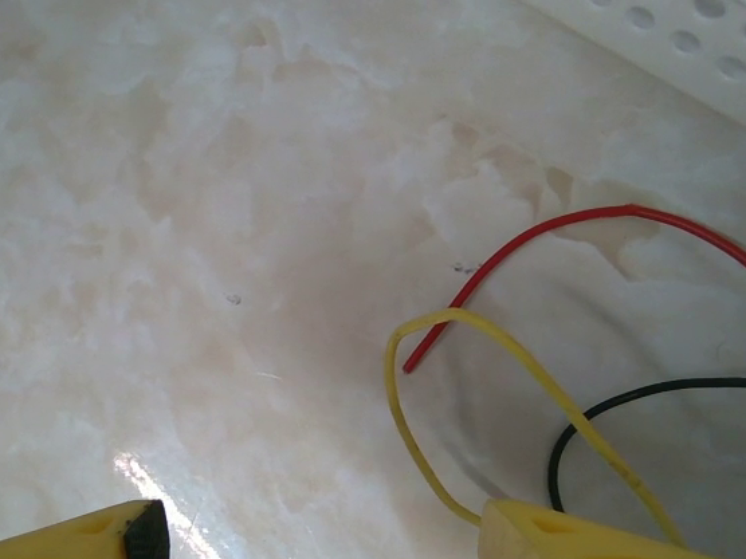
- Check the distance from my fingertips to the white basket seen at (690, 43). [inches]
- About 6.6in.
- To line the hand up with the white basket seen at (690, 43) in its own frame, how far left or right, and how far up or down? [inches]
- Right by 4.2in, up by 3.2in.
